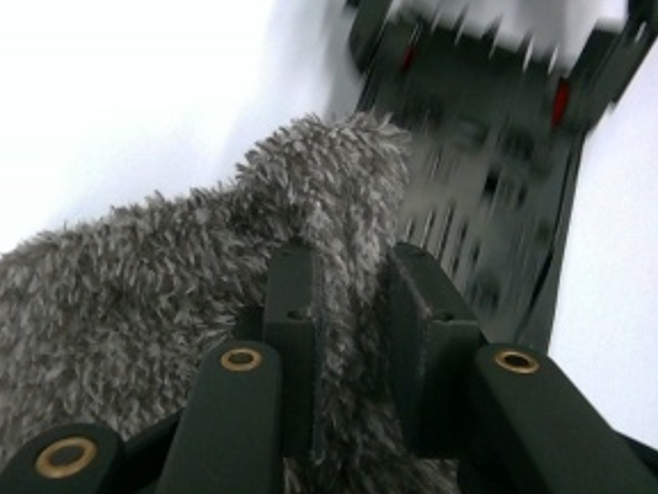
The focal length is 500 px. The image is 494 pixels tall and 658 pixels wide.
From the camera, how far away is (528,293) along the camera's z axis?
0.146 meters

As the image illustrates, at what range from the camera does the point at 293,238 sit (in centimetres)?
9.5

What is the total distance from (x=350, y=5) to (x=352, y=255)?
109 mm

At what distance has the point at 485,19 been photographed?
197 mm

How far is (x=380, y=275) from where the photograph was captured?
0.311ft

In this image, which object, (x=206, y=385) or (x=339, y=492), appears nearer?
(x=206, y=385)

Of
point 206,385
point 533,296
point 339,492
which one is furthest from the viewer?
point 533,296

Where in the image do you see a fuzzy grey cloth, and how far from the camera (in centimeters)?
[165,305], 9.8 centimeters

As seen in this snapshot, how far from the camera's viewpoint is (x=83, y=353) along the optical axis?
97mm

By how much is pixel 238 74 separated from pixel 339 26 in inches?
1.71

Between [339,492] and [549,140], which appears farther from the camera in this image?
[549,140]

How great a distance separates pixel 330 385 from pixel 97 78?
141 millimetres

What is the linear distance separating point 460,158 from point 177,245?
0.095 meters

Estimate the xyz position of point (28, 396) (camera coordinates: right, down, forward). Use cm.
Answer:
(-5.9, 3.0, 9.4)

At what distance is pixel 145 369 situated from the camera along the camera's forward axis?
0.096 m

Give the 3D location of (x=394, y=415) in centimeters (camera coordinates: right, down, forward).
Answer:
(1.1, 3.0, 8.8)

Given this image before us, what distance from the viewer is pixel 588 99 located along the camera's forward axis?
157 millimetres

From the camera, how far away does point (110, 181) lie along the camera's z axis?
159mm
